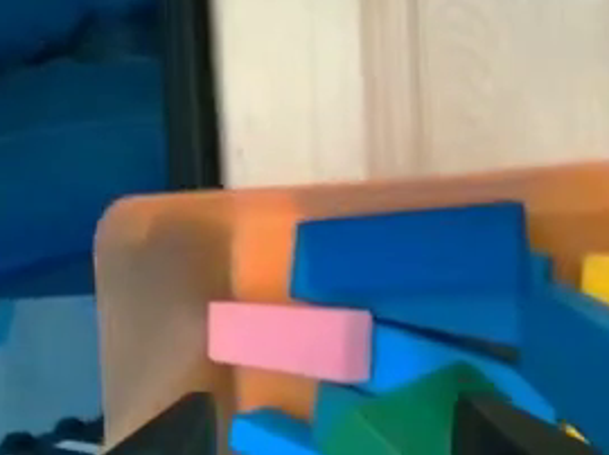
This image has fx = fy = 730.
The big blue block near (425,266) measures 3.6 centimeters across.
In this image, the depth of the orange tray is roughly 28.2 centimeters.
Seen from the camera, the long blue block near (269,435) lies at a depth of 27.0 centimeters.
